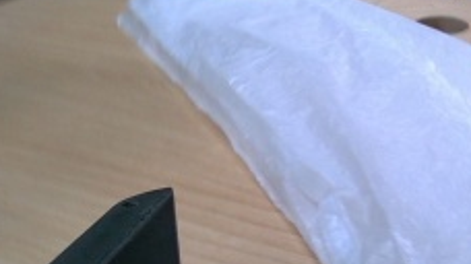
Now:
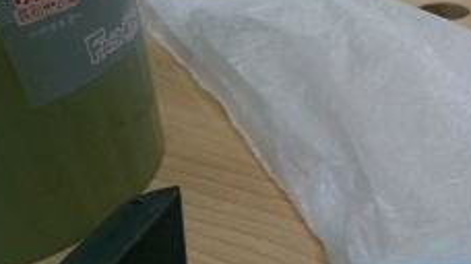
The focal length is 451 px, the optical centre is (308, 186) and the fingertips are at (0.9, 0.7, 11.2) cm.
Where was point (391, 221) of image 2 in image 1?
[409, 258]
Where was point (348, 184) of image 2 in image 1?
[362, 217]
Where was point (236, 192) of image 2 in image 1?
[242, 225]
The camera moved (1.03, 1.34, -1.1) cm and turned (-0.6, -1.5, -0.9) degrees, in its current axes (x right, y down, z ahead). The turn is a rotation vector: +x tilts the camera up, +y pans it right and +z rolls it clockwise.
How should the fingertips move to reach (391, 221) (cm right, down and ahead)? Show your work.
Same point in image 1: (409, 258)
Lens distortion: small
Corrected for the turn = (409, 258) rotated by (0.6, 1.5, 0.9) degrees = (420, 255)
Disparity in y = 255 − 221 = 34 px
Pixels from centre = 255 − 186 = 69 px
Depth = (focal length × move down − pixels from centre × move ahead) / disparity = (451 × 1.34 − 69 × (-1.1)) / 34 = (604.34 − (-75.9)) / 34 = 680.24 / 34 = 20.0 cm
Right of the camera = (x − centre x) × depth / focal length = (391 − 308) × 20.0 / 451 = 3.7 cm
Down from the camera = (y − centre y) × depth / focal length = (221 − 186) × 20.0 / 451 = 1.6 cm
Offset = (right, down, depth) − fingertips = (3.7, 1.6, 20.0) − (0.9, 0.7, 11.2) = (2.8, 0.9, 8.8) cm
Between the fingers? no
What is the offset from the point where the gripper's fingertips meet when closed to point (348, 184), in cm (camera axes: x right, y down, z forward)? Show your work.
Same point in image 1: (362, 217)
Lens distortion: small
Corrected for the turn = (362, 217) rotated by (0.6, 1.5, 0.9) degrees = (374, 213)
Disparity in y = 213 − 184 = 29 px
Pixels from centre = 213 − 186 = 27 px
Depth = (focal length × move down − pixels from centre × move ahead) / disparity = (451 × 1.34 − 27 × (-1.1)) / 29 = (604.34 − (-29.7)) / 29 = 634.04 / 29 = 21.9 cm
Right of the camera = (x − centre x) × depth / focal length = (348 − 308) × 21.9 / 451 = 1.9 cm
Down from the camera = (y − centre y) × depth / focal length = (184 − 186) × 21.9 / 451 = -0.1 cm
Offset = (right, down, depth) − fingertips = (1.9, -0.1, 21.9) − (0.9, 0.7, 11.2) = (1.0, -0.8, 10.7) cm
Between the fingers? no
